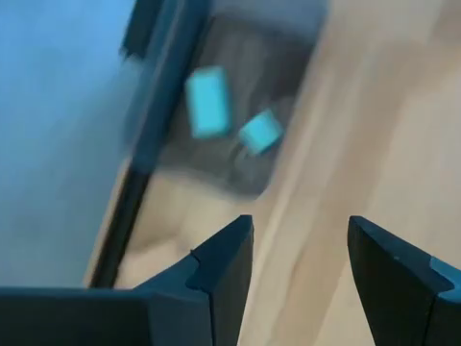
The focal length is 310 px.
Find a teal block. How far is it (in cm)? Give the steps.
Pixel: (261, 133)
Opposite edges: (245, 144), (276, 121)
Size in the image = √((276 − 245)² + (144 − 121)²) = 39 px
Actual size ≈ 4.0 cm
Distance from the camera = focal length × actual size ÷ size in the image = 310 × 4.0 ÷ 39 = 31.8 cm
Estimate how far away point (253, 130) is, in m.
0.320
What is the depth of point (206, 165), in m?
0.357
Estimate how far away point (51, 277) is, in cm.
123.7
